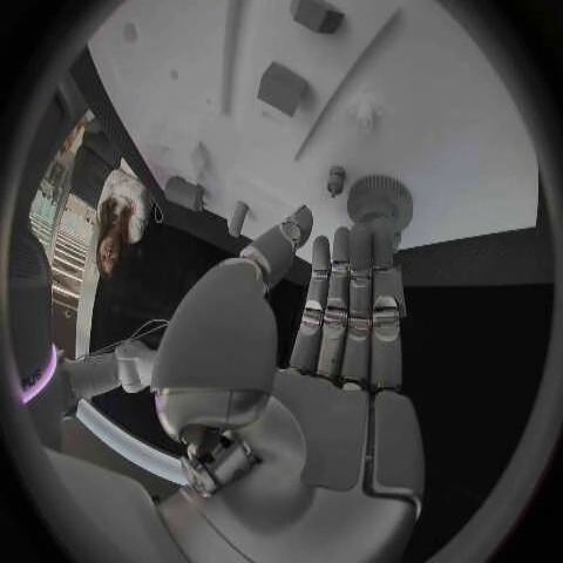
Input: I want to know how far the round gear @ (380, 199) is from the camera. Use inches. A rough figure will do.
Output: 4 inches.
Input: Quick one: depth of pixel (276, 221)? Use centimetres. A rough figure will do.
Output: 22 centimetres.
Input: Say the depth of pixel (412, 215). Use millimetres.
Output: 105 millimetres.
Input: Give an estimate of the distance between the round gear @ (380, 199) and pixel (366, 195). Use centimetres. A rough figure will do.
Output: 1 centimetre.
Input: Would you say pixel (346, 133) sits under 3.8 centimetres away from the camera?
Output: No.
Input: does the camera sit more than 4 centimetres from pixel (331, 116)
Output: Yes.
